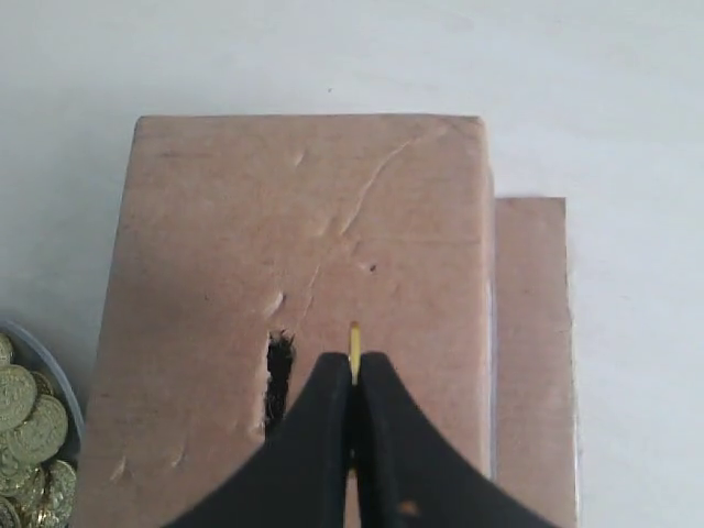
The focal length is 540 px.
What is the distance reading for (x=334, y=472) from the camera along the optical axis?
2.89 inches

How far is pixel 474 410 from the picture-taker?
6.80 inches

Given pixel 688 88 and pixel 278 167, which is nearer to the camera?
pixel 278 167

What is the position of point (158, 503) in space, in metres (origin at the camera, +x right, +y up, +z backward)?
(-0.062, -0.085, -0.178)

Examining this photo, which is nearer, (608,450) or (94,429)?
(94,429)

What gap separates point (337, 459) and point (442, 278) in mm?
111

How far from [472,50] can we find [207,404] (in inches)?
9.63

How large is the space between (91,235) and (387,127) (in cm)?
21.4

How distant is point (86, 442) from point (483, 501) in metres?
0.165

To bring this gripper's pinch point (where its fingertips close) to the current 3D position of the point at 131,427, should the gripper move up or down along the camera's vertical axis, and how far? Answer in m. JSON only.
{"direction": "down", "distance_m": 0.030}

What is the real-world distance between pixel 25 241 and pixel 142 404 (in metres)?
0.198

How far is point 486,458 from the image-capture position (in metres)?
0.171

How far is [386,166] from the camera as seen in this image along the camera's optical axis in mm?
195

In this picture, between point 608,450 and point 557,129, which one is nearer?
point 608,450

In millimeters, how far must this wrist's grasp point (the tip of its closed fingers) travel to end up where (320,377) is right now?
20

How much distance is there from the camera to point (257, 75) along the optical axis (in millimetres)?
334

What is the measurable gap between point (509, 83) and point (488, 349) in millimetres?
186

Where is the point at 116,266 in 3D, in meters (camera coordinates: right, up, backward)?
(-0.086, -0.008, -0.200)

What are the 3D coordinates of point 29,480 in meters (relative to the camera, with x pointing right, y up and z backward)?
(-0.166, -0.122, -0.282)

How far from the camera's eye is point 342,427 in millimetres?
91

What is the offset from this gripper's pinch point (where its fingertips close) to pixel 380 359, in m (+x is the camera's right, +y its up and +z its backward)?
(0.007, 0.008, 0.008)

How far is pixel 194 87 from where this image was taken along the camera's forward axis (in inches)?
13.34

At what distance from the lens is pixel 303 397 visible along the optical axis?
9.4 cm

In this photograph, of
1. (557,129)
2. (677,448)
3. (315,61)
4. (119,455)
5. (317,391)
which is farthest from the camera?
(315,61)

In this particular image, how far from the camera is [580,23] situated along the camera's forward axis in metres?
0.312

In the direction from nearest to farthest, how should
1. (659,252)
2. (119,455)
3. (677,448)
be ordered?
(119,455), (677,448), (659,252)

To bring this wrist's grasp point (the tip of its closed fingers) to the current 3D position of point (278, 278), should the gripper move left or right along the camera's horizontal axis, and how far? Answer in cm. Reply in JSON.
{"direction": "left", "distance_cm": 2.5}
